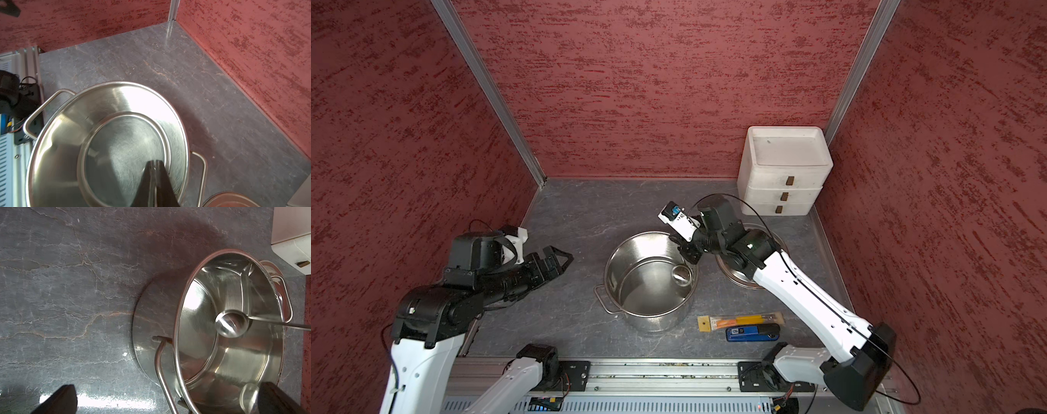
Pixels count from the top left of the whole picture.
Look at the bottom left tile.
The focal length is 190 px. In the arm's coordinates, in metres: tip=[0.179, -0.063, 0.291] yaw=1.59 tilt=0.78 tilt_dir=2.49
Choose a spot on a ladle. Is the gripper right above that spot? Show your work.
Ladle: at (233, 324)
Where the gripper would land: (82, 332)
Error right in the image ≈ 0.314 m
Error up in the image ≈ 0.007 m
Image right, in the arm's axes = (cos(yaw), sin(yaw)) = (cos(1.59), sin(1.59)) = (-0.019, 1.000)
Image up, in the arm's axes = (-sin(yaw), cos(yaw)) = (-1.000, -0.019)
Move = error right * image right + error up * image up = 0.314 * (-0.019, 1.000) + 0.007 * (-1.000, -0.019) = (-0.013, 0.314) m
Goal = tip + move = (0.179, -0.063) + (-0.013, 0.314) = (0.166, 0.251) m
Length of the move = sqrt((-0.013)^2 + 0.314^2) = 0.314 m
Lined up (within 0.02 m)? 0.314 >= 0.02, so no
